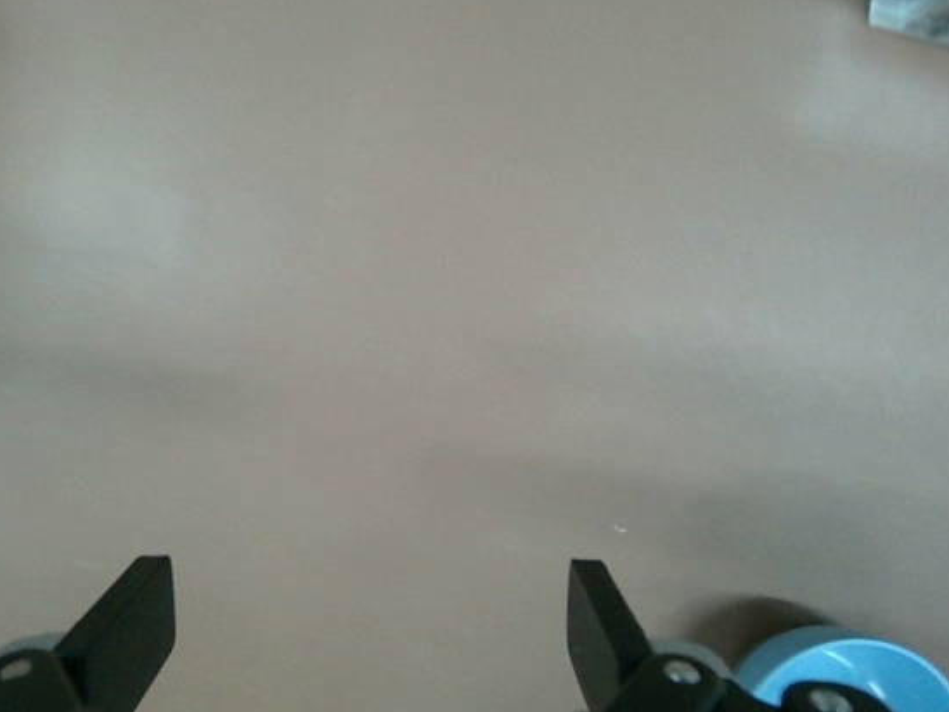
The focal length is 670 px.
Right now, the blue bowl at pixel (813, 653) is 0.360m from the gripper tips.
